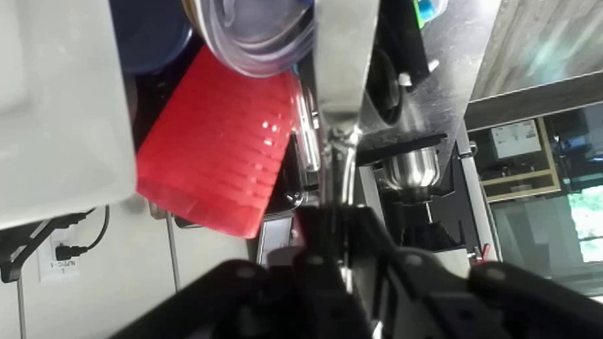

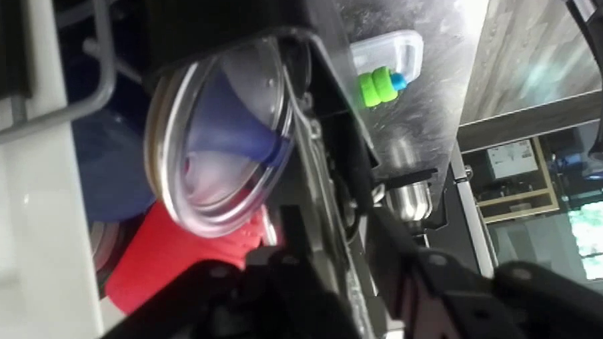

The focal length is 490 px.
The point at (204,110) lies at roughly 17.1 cm from the camera.
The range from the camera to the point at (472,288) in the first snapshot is 12.2 cm.
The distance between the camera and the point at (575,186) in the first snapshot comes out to 515.0 cm.
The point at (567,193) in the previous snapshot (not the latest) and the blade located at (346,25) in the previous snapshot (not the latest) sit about 572.2 cm from each other.
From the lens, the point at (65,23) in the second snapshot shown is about 16.4 cm away.
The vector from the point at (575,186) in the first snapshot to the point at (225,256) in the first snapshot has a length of 493.2 cm.
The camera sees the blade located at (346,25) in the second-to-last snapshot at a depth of 14.6 cm.
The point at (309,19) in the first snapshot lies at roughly 19.0 cm from the camera.
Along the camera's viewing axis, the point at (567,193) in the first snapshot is 521.5 cm out.
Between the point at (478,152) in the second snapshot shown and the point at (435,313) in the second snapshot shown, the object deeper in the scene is the point at (478,152) in the second snapshot shown.
